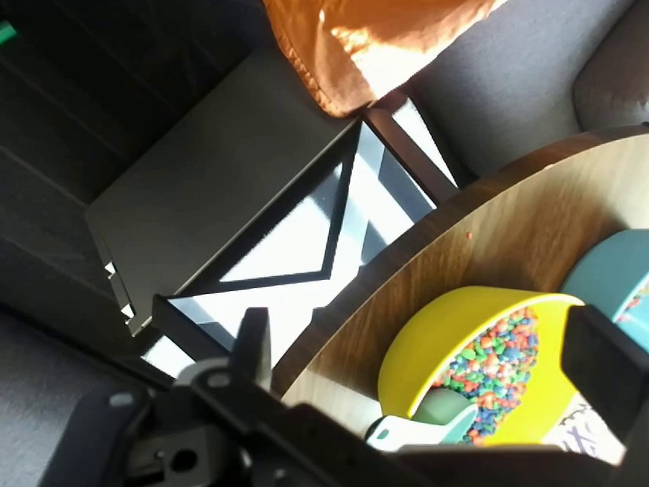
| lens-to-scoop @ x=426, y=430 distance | 13.9 in |
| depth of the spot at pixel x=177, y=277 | 32.6 in |
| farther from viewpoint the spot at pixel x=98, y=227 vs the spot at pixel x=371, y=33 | the spot at pixel x=98, y=227 |
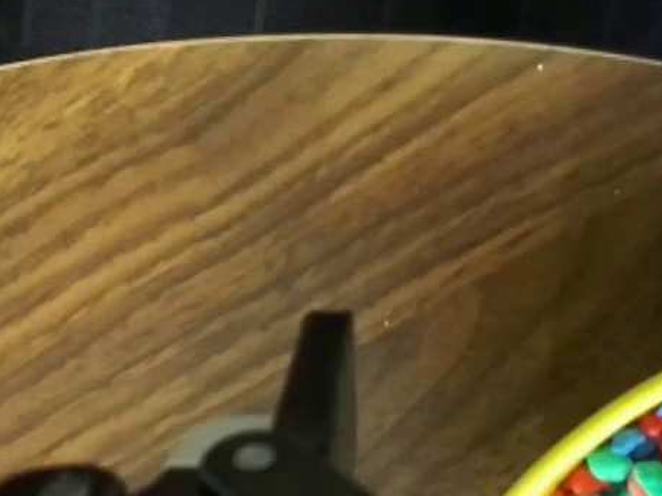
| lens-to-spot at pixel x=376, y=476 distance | 9.5 in |
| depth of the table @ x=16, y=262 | 9.4 in |
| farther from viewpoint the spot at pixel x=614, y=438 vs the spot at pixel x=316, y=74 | the spot at pixel x=316, y=74 |
